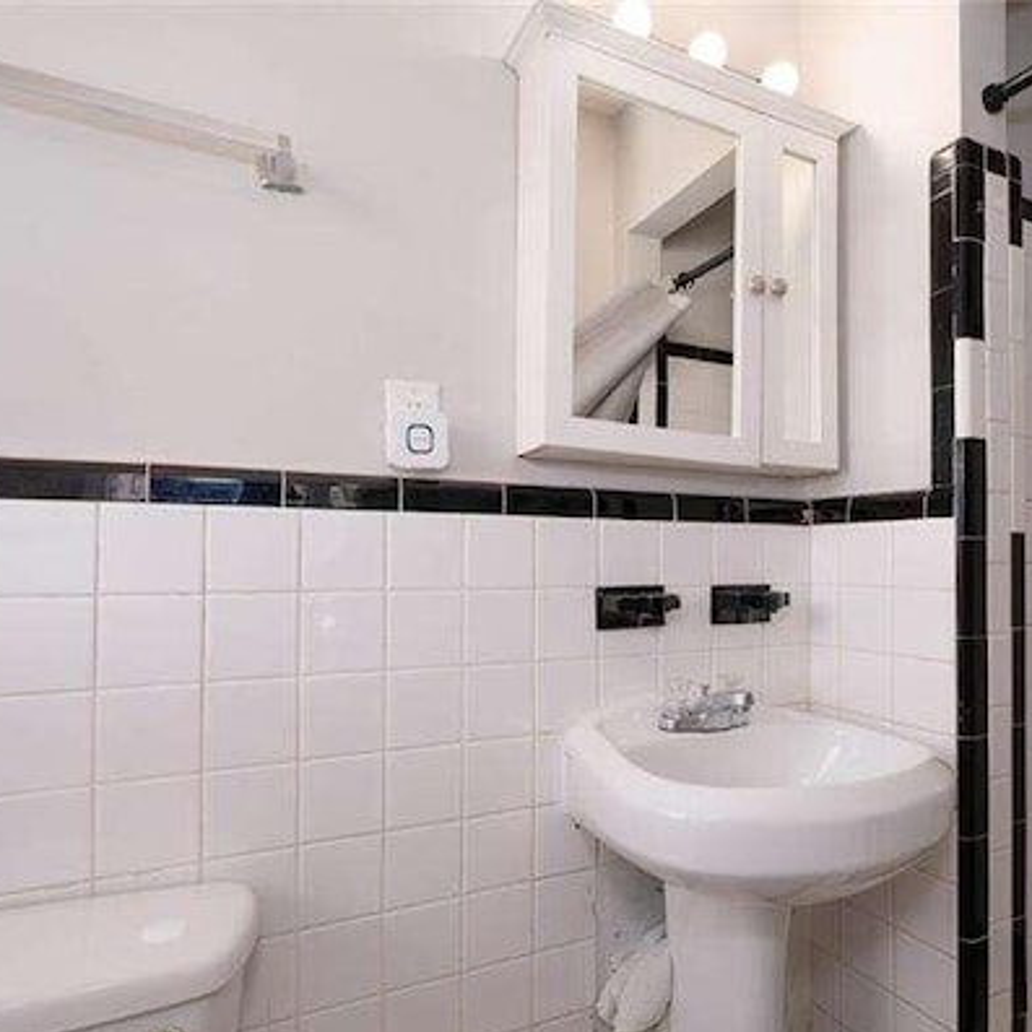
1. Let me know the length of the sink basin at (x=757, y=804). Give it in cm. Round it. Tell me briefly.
The physical length of the sink basin at (x=757, y=804) comes to roughly 44 centimetres.
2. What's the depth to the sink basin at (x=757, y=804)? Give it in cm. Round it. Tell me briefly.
Along the camera's viewing axis, the sink basin at (x=757, y=804) is 87 centimetres out.
